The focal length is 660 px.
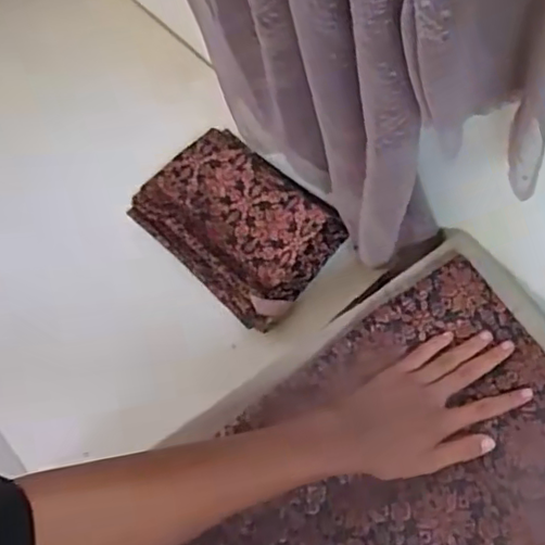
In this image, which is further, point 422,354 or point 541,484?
point 422,354

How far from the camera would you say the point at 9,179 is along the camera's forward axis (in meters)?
1.43

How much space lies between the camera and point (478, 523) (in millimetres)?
550

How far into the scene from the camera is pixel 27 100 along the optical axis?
133.8 cm

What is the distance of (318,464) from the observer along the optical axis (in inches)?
20.13

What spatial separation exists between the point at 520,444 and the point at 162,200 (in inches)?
22.48

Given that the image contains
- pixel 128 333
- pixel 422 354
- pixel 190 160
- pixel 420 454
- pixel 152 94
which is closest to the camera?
pixel 420 454

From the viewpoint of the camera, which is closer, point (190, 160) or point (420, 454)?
point (420, 454)

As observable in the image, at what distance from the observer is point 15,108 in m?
1.35

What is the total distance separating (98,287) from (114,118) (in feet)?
1.17

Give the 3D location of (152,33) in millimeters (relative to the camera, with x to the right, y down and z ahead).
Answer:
(-201, -425, 1209)

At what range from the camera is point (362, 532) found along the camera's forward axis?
57.5cm

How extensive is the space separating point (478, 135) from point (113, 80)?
90.3 cm

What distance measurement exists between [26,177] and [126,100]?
276 millimetres

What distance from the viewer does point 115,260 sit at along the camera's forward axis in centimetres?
145.0

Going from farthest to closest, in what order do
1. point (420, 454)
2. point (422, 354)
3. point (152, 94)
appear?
point (152, 94), point (422, 354), point (420, 454)

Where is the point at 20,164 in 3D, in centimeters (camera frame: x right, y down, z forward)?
(-48.0, -21.6, 140.9)

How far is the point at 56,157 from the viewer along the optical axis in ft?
4.60

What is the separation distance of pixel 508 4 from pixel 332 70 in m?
0.20

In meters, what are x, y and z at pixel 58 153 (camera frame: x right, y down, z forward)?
(-0.408, -0.239, 1.400)

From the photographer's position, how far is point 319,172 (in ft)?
2.87

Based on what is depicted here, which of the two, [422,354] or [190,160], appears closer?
[422,354]

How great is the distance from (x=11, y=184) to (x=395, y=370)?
106.0 cm
